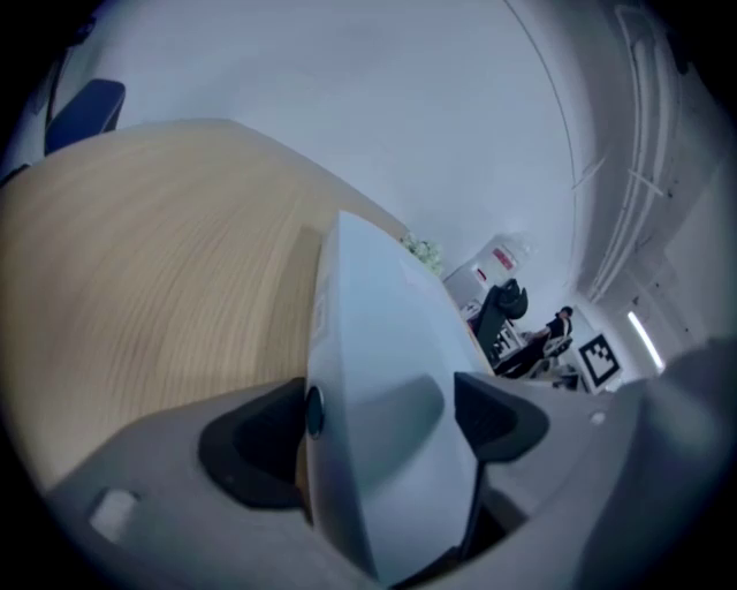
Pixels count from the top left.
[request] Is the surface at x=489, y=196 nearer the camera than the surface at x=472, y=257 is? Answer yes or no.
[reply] yes
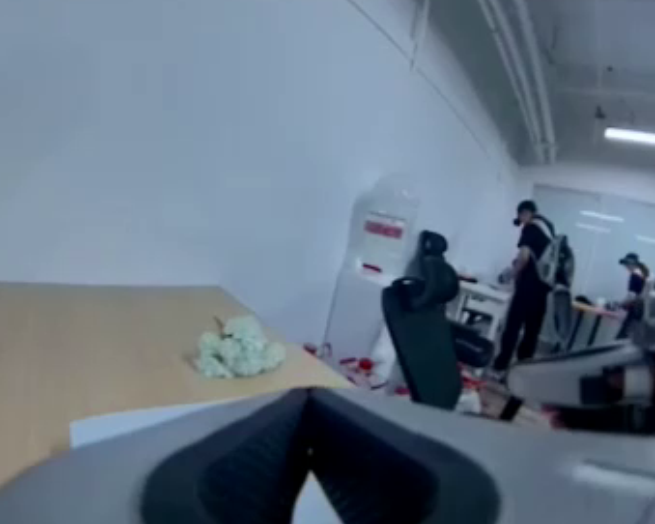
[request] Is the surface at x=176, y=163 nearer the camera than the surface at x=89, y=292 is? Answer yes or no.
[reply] no
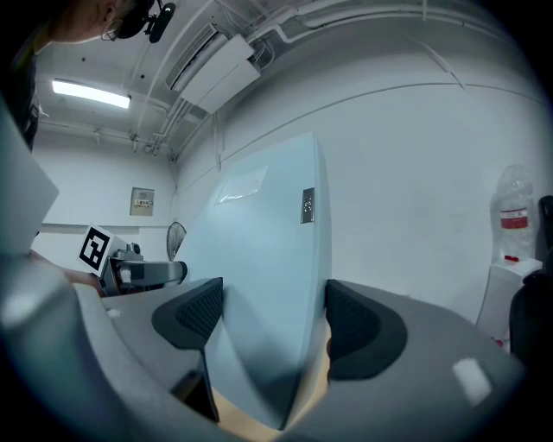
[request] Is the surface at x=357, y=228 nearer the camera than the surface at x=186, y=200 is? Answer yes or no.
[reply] yes
